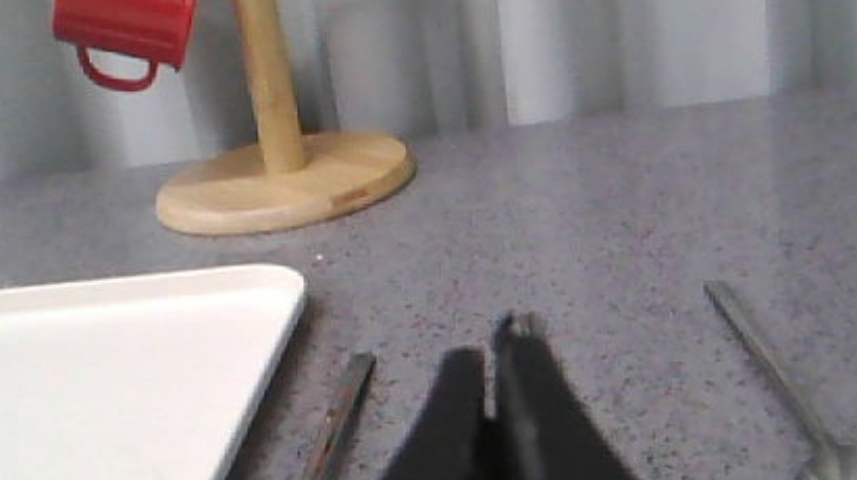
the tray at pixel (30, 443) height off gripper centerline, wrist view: 6.1in down
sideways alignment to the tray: 6.3in to the left
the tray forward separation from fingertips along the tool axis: 7.8in
